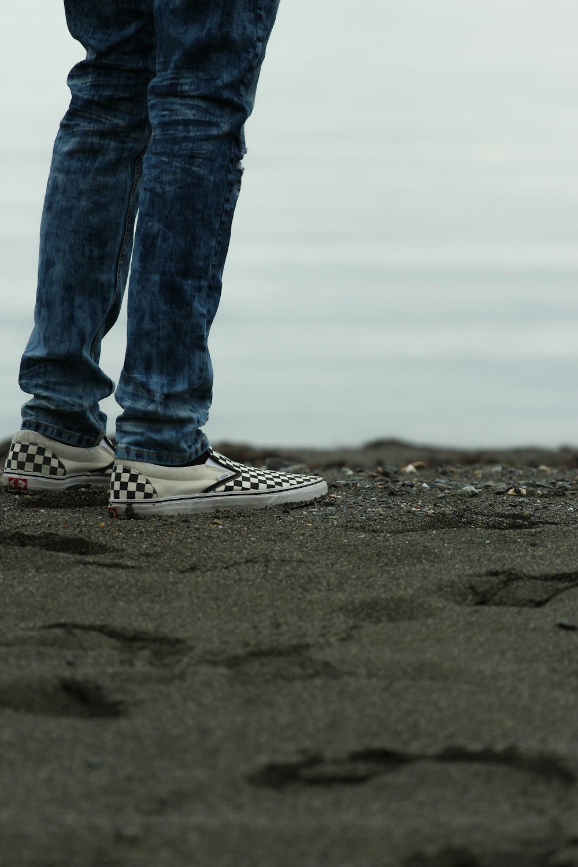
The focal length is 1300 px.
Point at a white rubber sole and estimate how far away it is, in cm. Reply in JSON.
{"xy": [216, 502], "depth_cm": 166.9}
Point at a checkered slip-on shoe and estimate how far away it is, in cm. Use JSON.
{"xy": [204, 487], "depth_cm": 165.7}
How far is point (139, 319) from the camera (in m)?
1.59
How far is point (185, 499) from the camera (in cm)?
164.0
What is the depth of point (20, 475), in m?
1.75
